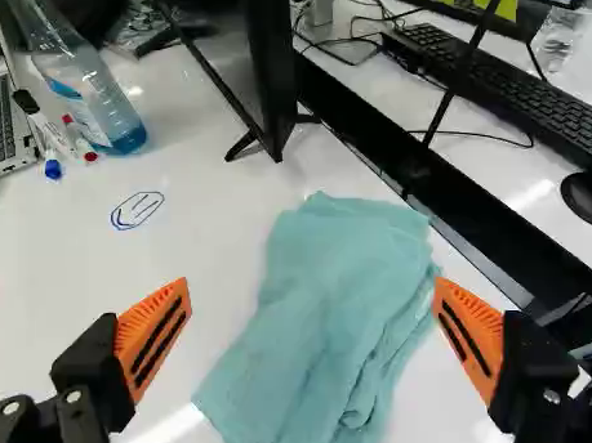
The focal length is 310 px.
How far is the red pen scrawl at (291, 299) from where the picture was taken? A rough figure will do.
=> not in view
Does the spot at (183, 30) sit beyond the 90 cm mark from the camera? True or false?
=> false
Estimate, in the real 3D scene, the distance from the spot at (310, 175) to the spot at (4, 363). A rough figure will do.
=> 37 cm
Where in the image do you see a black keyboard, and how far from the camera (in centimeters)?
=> (515, 89), 44 cm
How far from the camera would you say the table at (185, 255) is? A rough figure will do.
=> 35 cm
